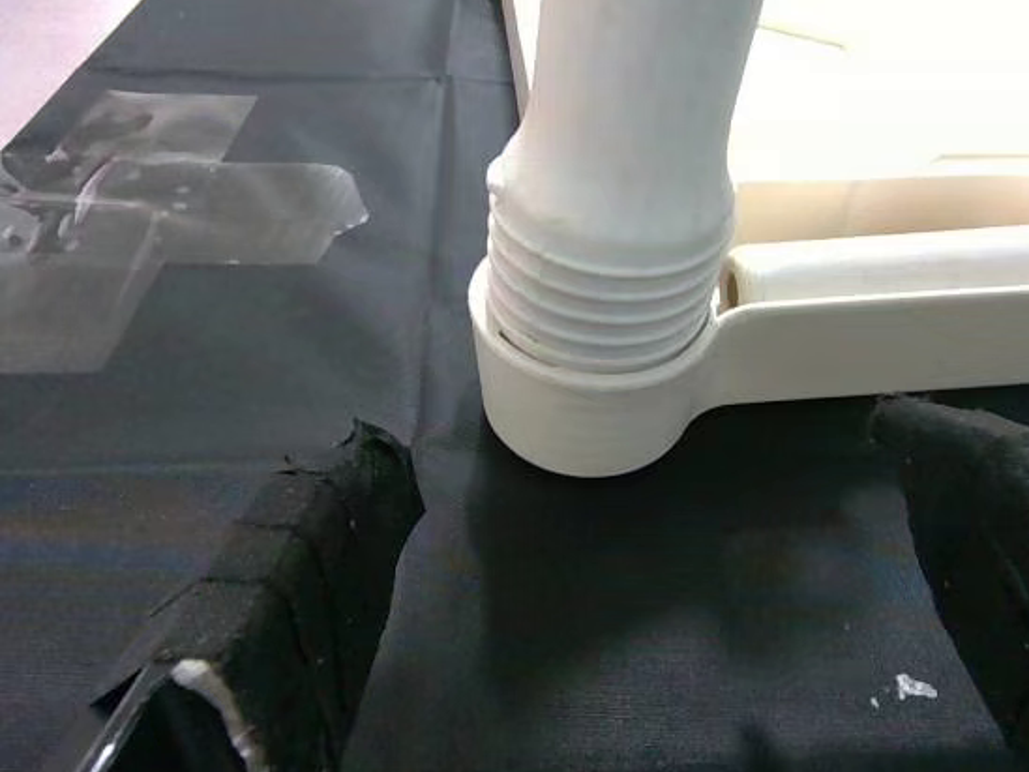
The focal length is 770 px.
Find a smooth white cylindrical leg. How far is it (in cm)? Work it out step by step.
Location: (610, 190)
Edge pixels: (525, 115), (725, 148)
Span in the image = √((725 − 525)² + (148 − 115)²) = 203 px
Real span ≈ 3.7 cm
Depth = focal length × real span ÷ span in the image = 770 × 3.7 ÷ 203 = 14.0 cm
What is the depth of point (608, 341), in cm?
15.7
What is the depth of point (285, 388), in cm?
21.3
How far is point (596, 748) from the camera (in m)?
0.156
